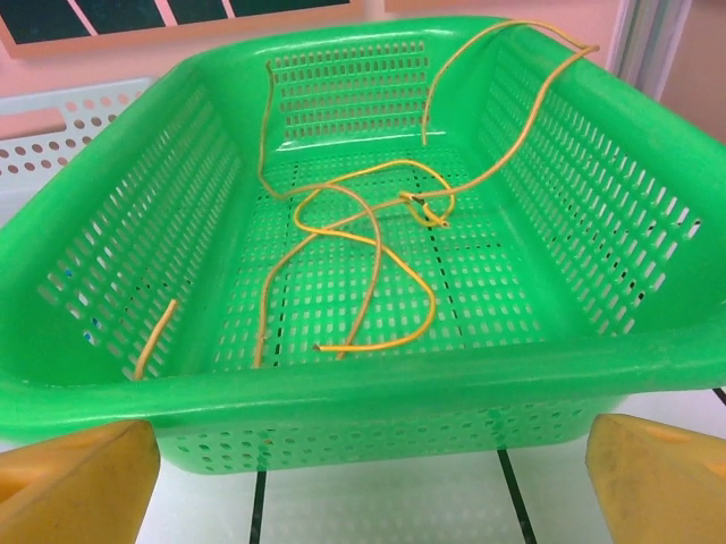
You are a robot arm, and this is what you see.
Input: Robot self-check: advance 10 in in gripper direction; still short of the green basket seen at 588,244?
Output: No.
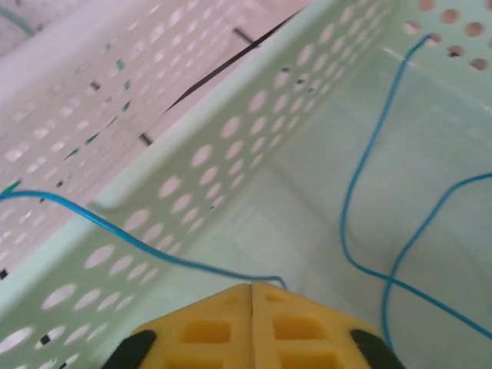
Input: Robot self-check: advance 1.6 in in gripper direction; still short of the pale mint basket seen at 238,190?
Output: Yes.
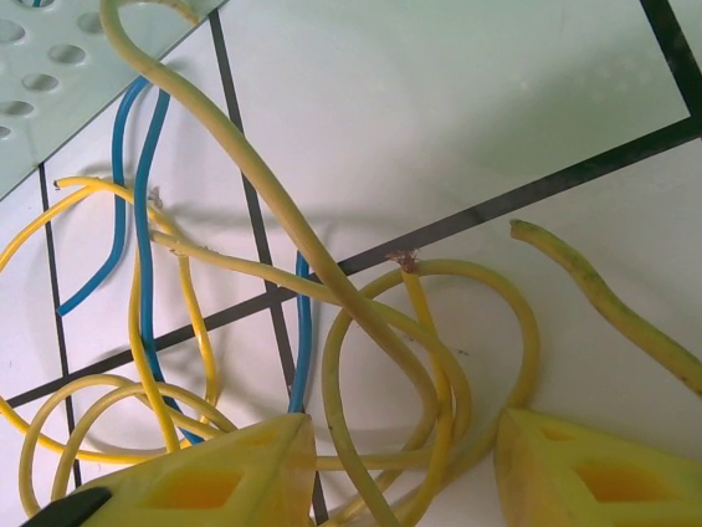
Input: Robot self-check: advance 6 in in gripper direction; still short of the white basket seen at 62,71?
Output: No.
